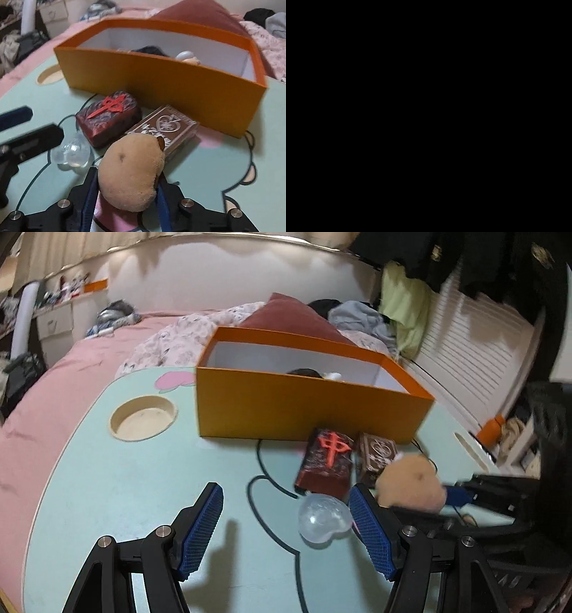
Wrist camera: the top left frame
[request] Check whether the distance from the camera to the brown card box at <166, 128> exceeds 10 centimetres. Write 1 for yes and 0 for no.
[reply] 1
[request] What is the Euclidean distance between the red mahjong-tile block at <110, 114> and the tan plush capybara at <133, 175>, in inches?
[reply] 2.8
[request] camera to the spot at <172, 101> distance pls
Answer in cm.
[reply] 16.2
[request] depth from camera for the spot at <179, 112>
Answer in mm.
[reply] 155
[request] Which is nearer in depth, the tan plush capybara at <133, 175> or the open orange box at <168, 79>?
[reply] tan plush capybara
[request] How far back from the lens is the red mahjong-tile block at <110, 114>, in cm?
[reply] 14.8
